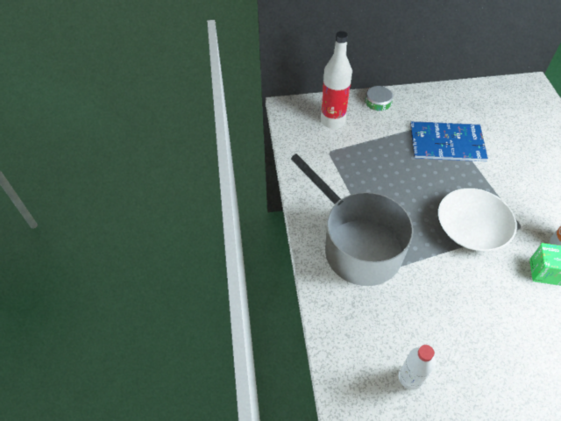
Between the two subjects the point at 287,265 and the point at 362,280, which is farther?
the point at 287,265

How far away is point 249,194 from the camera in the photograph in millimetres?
2180

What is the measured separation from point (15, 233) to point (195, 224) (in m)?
0.731

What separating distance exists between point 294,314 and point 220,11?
6.421 feet

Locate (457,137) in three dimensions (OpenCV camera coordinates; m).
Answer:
(0.519, -0.215, 1.497)

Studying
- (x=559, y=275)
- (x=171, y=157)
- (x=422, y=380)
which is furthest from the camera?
(x=171, y=157)

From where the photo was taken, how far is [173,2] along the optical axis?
3.049 meters

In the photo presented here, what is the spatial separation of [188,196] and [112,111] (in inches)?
26.65

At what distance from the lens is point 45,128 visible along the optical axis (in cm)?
242.4

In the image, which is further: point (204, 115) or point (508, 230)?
point (204, 115)

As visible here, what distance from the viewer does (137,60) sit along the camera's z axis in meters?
2.721

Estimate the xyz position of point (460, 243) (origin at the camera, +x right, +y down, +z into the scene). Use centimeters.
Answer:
(43.7, 8.0, 123.6)

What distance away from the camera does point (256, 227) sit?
81.80 inches

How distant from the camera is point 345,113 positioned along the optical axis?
1515 mm

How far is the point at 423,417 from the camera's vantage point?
1.043 m

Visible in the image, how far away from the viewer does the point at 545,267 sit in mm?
1168

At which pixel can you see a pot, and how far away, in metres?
[363, 233], 1.307 metres

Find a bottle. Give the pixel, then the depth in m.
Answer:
[336, 85], 1.405 m

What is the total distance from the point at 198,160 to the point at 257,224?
44.7 cm
